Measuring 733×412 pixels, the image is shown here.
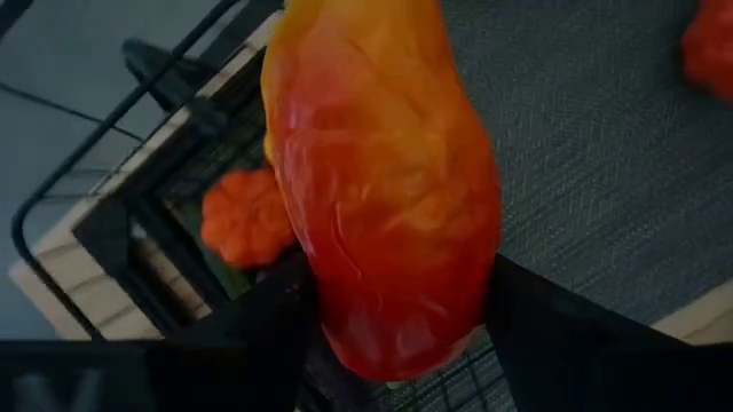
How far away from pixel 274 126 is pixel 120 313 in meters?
0.38

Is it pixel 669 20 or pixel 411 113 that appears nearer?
pixel 411 113

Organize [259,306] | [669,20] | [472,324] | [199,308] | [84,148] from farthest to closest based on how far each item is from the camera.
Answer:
[199,308], [669,20], [84,148], [472,324], [259,306]

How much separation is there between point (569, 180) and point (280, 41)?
0.28 meters

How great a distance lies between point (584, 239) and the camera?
30.7 cm

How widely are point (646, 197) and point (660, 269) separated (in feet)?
0.21

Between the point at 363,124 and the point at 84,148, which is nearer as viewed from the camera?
the point at 363,124

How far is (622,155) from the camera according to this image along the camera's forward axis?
0.29 m

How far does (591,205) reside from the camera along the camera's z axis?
0.992 ft

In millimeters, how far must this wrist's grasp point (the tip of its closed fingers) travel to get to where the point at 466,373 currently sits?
273

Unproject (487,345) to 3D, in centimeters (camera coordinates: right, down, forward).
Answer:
(10.5, 12.1, 32.8)

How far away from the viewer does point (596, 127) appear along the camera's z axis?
29.2 cm

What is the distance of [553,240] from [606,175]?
2.62 inches

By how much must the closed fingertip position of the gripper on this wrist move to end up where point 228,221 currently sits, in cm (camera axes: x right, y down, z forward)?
(-11.4, -1.0, 16.4)

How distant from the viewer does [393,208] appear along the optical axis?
3.26 inches

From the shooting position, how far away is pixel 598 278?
31.1 centimetres

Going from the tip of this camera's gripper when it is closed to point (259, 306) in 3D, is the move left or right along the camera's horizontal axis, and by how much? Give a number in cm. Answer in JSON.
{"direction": "left", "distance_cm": 3.1}

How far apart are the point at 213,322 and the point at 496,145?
28.1 centimetres

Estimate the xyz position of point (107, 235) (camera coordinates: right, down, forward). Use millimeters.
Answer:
(-235, 23, 329)

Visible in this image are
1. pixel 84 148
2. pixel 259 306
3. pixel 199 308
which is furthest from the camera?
pixel 199 308

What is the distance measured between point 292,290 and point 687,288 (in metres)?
0.36

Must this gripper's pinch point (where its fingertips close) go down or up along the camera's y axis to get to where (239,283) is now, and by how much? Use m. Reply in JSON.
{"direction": "down", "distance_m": 0.045}

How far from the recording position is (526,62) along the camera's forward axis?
290mm

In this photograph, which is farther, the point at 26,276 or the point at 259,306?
the point at 26,276

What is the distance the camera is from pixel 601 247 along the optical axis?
30.7 centimetres

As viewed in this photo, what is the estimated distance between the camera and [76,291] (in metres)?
0.36

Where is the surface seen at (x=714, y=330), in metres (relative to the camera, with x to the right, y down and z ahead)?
(0.290, 0.102, 0.309)
